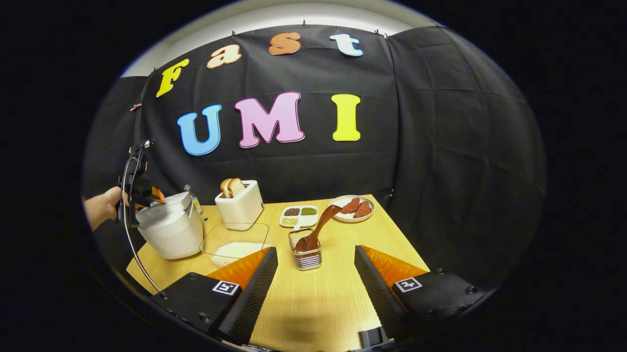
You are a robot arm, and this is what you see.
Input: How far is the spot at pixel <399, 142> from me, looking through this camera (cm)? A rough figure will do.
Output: ~87 cm
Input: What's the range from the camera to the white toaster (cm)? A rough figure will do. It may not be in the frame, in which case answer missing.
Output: ~53 cm
